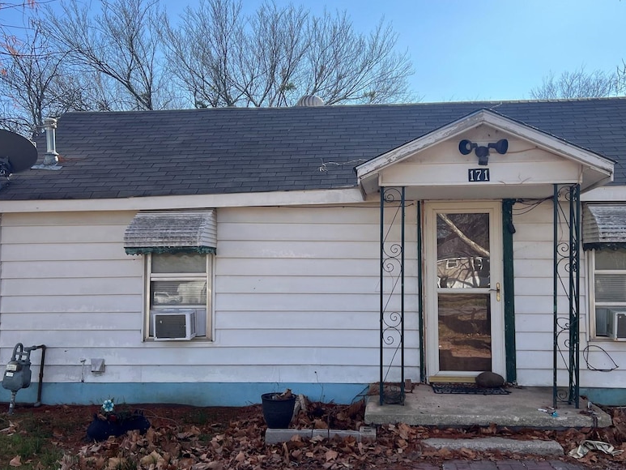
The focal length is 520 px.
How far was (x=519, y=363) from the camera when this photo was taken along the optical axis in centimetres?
605

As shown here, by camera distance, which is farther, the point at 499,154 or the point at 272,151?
the point at 272,151

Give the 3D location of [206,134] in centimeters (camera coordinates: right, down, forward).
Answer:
(-162, -154, 830)

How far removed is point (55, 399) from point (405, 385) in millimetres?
4394

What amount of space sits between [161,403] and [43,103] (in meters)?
13.7

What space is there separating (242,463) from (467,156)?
3580mm

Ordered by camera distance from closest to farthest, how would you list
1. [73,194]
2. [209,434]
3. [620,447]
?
[620,447]
[209,434]
[73,194]

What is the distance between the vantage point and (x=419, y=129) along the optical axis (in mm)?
7870

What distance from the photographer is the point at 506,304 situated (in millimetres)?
6133

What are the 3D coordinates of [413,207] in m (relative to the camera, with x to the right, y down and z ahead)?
(1.24, -0.34, 6.37)

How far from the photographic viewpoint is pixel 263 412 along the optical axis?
547cm

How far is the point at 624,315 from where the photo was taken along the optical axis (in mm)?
5751

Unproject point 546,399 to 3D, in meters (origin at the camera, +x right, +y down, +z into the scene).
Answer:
(2.56, 1.80, 5.49)

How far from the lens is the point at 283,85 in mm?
19230

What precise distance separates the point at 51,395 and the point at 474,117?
6.05 m

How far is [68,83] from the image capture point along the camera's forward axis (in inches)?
698

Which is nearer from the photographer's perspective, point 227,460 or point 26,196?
point 227,460

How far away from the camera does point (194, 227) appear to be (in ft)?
20.6

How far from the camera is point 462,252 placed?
6.31 meters

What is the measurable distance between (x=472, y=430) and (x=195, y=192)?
415 centimetres

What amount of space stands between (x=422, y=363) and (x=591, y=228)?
2.53 meters

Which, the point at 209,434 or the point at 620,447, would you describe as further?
the point at 209,434

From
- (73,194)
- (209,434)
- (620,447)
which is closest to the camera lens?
(620,447)
